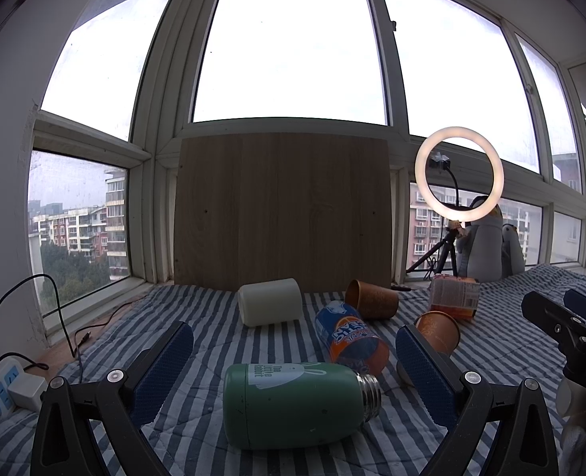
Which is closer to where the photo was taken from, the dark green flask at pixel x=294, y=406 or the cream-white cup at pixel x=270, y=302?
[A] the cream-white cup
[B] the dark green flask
B
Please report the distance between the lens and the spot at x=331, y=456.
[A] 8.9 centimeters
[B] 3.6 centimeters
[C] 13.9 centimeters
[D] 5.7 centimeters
C
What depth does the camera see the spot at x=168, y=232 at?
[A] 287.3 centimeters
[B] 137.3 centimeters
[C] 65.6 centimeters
C
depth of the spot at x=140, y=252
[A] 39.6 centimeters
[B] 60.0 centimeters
B
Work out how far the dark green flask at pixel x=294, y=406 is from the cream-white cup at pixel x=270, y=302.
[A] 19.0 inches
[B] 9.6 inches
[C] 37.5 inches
B
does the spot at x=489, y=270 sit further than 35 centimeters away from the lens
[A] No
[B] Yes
B
